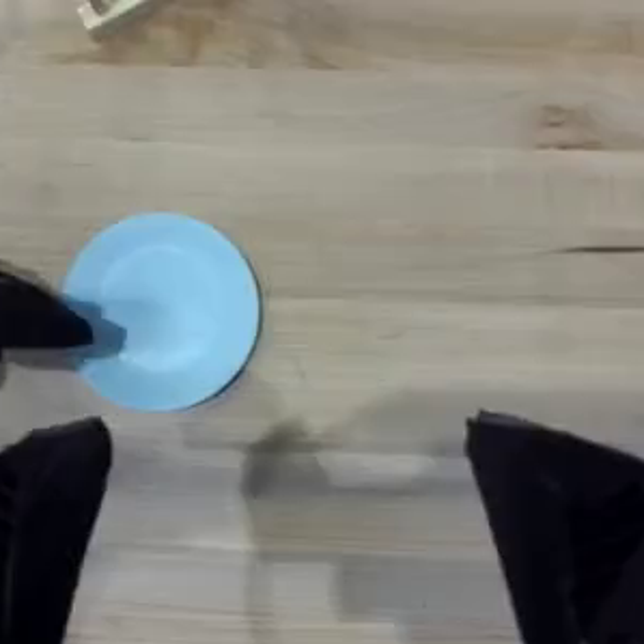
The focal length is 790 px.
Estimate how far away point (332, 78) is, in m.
0.46
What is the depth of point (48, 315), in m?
0.38
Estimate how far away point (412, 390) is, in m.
0.45
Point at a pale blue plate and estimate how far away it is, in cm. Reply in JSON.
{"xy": [171, 304], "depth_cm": 45.2}
